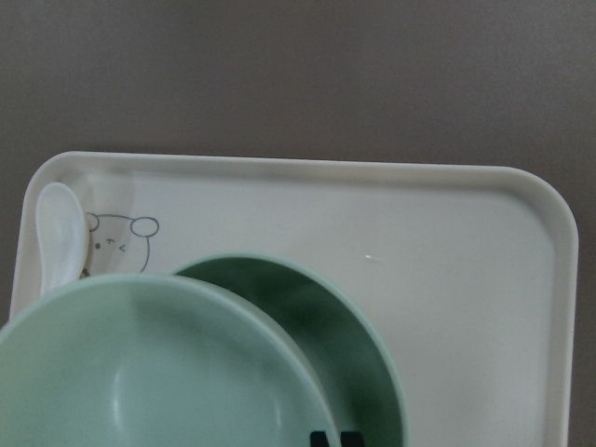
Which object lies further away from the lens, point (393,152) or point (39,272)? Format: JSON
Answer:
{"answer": "point (39,272)"}
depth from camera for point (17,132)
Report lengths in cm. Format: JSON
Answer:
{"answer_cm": 28.8}
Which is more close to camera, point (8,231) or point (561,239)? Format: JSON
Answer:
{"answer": "point (561,239)"}
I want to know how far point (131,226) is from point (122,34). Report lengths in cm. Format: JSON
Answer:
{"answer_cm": 12.3}
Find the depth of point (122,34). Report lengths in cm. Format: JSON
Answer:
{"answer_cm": 27.4}
